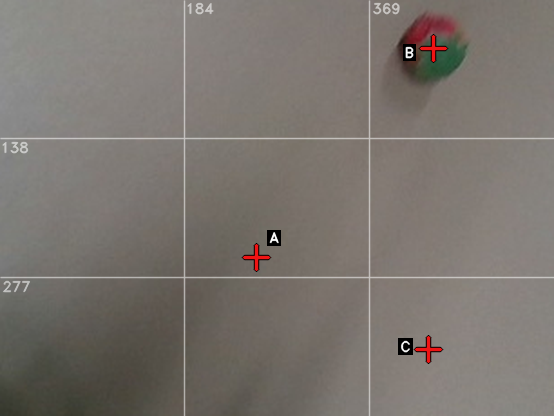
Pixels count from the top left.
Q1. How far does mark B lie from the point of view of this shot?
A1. I'd say 14.0 inches.

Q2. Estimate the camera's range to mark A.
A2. The camera is 12.8 inches from mark A.

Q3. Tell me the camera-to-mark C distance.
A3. It's roughly 14.3 inches from the lens.

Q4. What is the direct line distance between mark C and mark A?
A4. Roughly 4.2 inches in a straight line.

